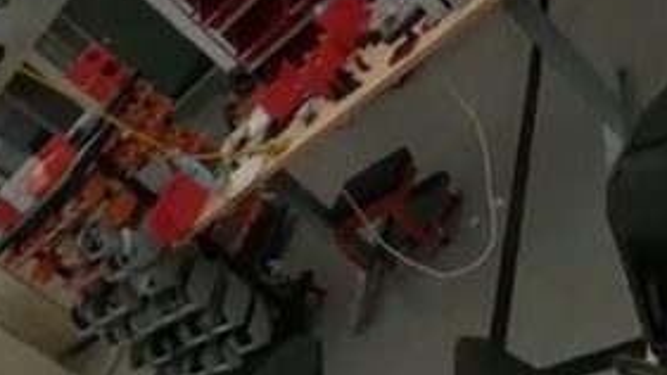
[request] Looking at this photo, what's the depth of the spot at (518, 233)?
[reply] 284.4 centimeters
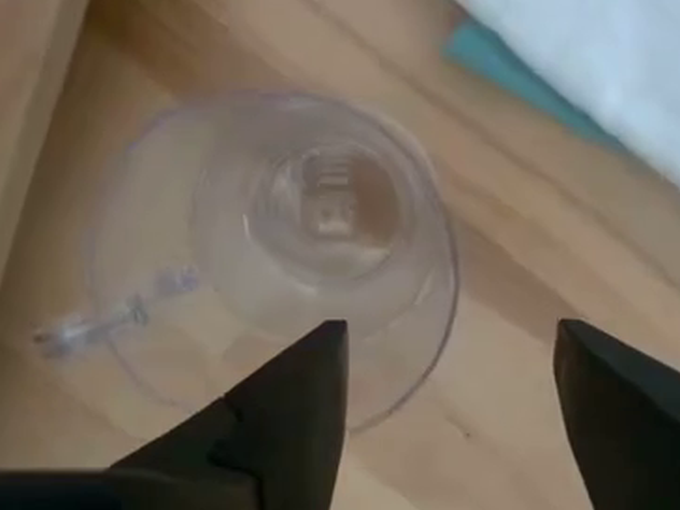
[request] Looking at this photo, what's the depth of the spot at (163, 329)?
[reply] 22.0 centimeters
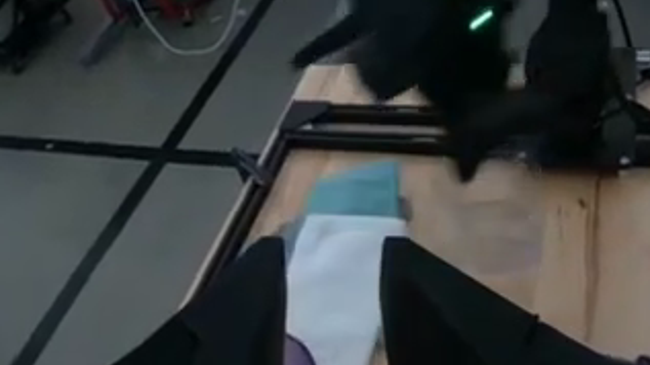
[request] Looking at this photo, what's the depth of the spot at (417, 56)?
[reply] 42.2 centimeters
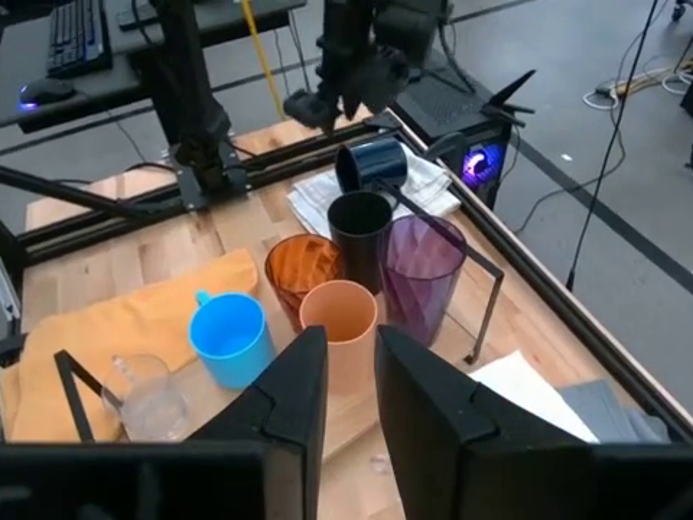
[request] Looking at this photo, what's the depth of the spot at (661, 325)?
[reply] 161.1 centimeters
